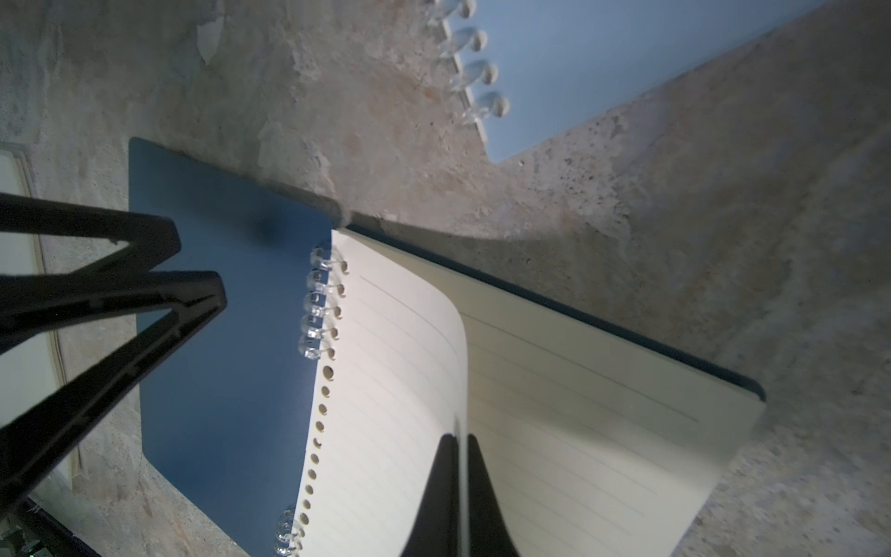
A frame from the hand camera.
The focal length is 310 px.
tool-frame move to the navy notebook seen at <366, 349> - 3.7 centimetres left, 0.1 centimetres up, 4.5 centimetres forward
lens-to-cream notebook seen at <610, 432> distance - 10.7 centimetres
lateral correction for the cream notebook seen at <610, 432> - right
